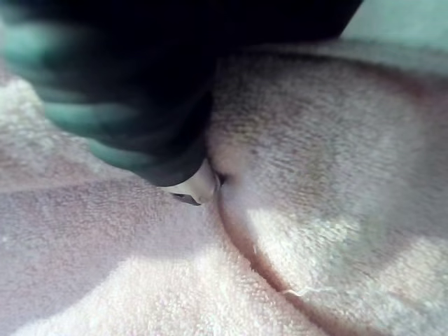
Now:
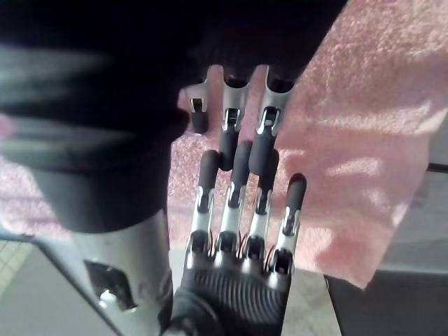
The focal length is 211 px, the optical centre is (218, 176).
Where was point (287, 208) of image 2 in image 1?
moved
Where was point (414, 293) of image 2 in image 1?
out of view
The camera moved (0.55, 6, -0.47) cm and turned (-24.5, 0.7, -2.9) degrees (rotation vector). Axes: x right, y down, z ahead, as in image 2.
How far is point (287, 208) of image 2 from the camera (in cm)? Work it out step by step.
In image 1: it moved, so can't triangulate
Depth by eye ≈ 15.2 cm
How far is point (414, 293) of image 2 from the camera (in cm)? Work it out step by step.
In image 1: out of view, so can't triangulate
Depth by eye ≈ 34.4 cm
